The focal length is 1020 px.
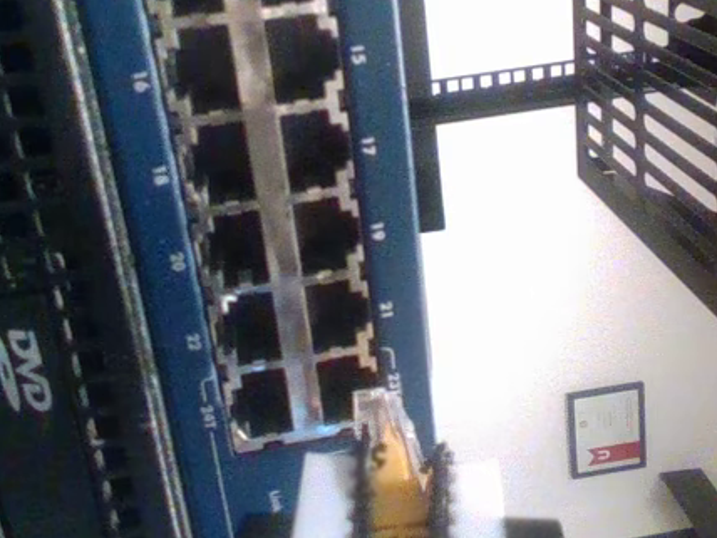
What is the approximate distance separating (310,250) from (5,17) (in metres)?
0.057

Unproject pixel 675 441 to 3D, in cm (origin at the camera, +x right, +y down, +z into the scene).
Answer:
(151.2, 82.2, 482.0)

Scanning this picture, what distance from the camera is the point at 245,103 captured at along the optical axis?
15.3 cm

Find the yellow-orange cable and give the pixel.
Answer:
[396, 530]

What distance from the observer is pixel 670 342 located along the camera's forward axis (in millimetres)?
4542

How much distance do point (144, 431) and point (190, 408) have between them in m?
0.013

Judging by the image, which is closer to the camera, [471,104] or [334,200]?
[334,200]

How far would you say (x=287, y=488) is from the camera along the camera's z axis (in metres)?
0.181

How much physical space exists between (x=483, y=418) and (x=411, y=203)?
4.431m

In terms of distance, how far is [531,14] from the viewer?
2.753 m

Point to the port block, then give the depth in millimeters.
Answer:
(258, 176), 158 millimeters

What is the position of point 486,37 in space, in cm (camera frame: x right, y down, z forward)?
(34.9, -63.1, 276.6)

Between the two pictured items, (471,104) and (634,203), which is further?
(471,104)

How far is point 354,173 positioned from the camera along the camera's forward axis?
0.161 meters

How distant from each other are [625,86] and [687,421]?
4.560 m

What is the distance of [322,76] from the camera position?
154 millimetres

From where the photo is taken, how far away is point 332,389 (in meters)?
0.176

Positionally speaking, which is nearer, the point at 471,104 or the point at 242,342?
the point at 242,342

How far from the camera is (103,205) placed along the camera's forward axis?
146mm
